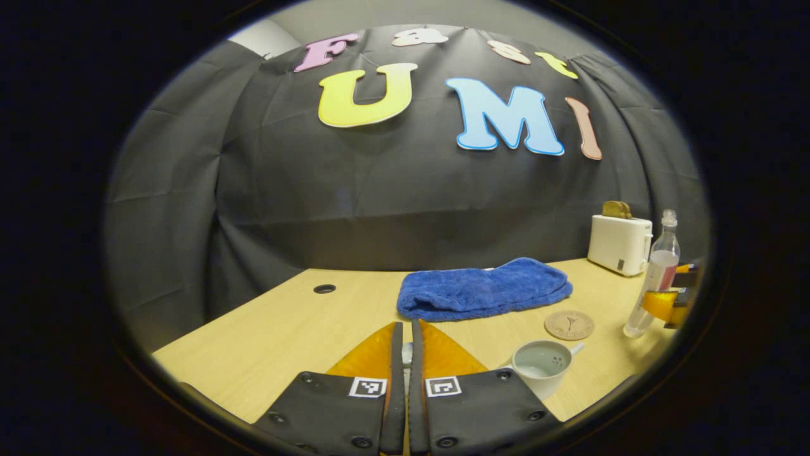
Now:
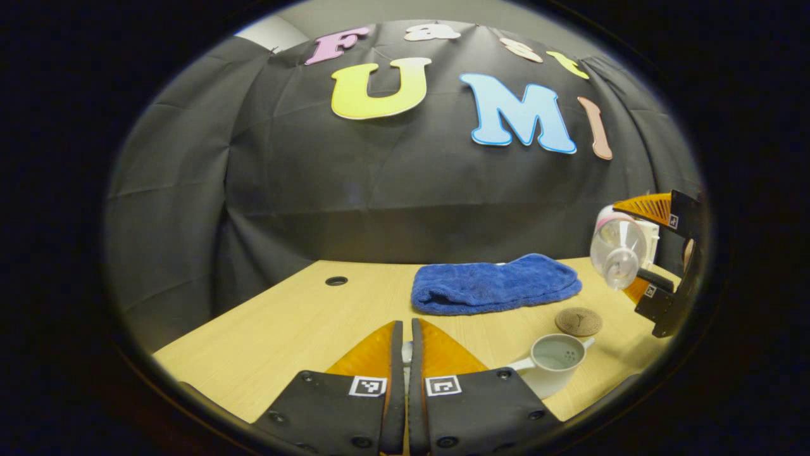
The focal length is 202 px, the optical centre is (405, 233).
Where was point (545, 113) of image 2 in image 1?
[531, 116]
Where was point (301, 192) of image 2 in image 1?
[289, 200]
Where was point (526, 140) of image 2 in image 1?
[513, 144]
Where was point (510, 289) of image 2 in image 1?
[497, 294]
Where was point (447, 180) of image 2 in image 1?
[432, 186]
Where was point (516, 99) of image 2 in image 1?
[502, 103]
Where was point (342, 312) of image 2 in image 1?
[329, 319]
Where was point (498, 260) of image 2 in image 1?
[487, 265]
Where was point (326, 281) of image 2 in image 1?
[315, 289]
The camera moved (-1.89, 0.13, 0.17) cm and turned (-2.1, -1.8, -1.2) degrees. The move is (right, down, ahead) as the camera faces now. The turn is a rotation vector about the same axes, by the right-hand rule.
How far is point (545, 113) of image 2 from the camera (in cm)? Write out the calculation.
Match in image 1: (531, 116)
Lens distortion: too large to triangulate
Depth by eye ~ 44.5 cm
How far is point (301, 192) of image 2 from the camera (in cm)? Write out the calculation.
Match in image 1: (289, 200)
Lens distortion: too large to triangulate
Depth by eye ~ 56.5 cm
